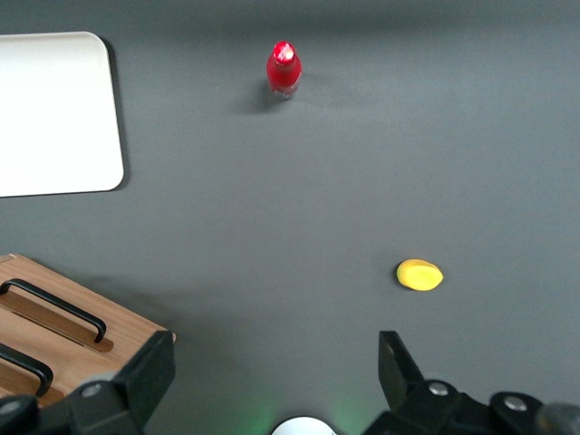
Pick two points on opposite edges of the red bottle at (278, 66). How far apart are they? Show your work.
Physical span ≈ 5.2 cm
Opposite edges: (266, 62), (301, 73)
Span in the image = √((301 − 266)² + (73 − 62)²) = 37 px
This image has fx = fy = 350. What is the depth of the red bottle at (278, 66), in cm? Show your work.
Depth = focal length × physical span / span in the image = 350 × 5.2 / 37 = 49.2 cm
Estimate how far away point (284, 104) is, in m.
0.636
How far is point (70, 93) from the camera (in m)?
0.617
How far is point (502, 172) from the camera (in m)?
0.670
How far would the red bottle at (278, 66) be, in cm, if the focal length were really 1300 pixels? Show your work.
Depth = focal length × physical span / span in the image = 1300 × 5.2 / 37 = 182.7 cm
